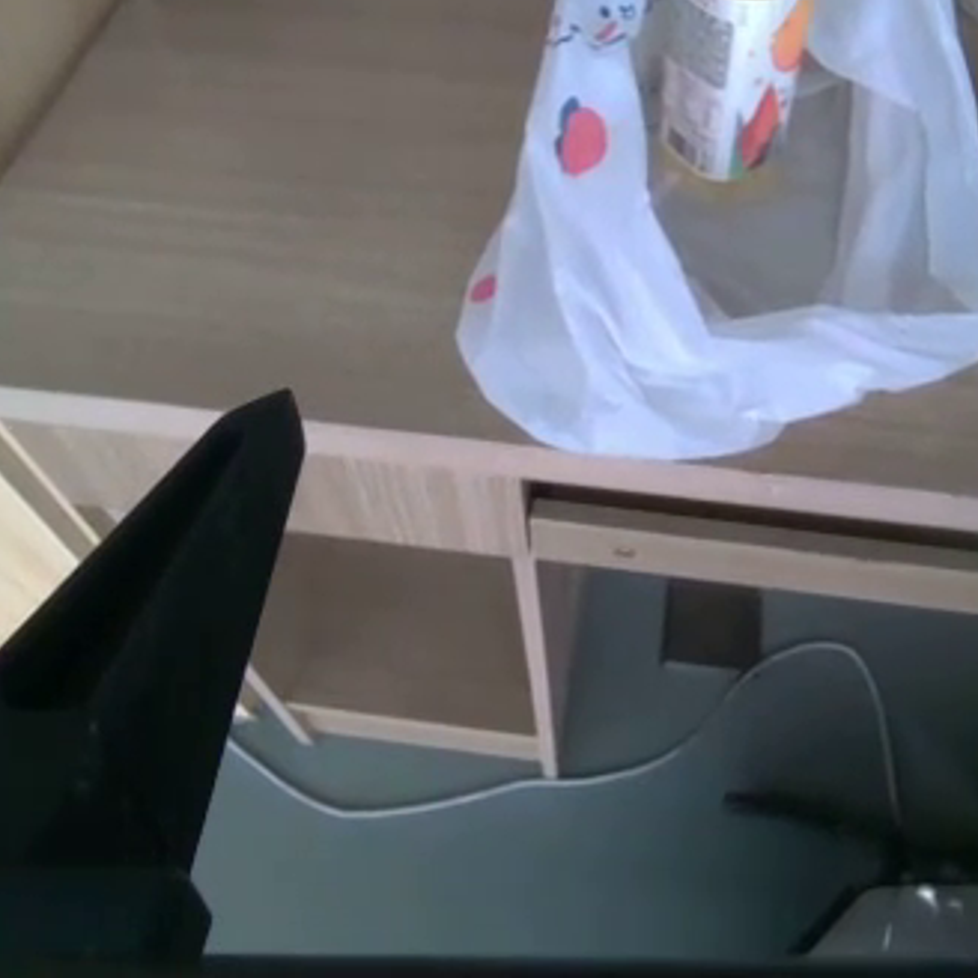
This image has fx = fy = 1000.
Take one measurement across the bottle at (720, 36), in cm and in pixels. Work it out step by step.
Actual size ≈ 6.8 cm
Edges: (669, 28), (801, 50)
Apparent size = √((801 - 669)² + (50 - 28)²) = 134 px
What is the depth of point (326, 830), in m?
1.08
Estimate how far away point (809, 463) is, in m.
0.47
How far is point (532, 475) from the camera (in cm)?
48.7
